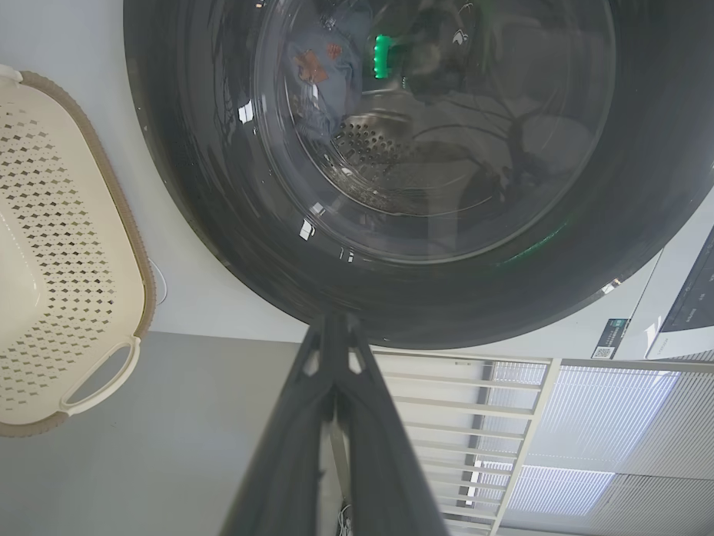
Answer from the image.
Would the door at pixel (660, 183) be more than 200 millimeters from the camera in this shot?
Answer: yes
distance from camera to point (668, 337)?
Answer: ~41.7 centimeters
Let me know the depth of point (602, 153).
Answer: ~29.4 centimeters
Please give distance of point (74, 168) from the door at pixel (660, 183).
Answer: ~52.2 centimeters
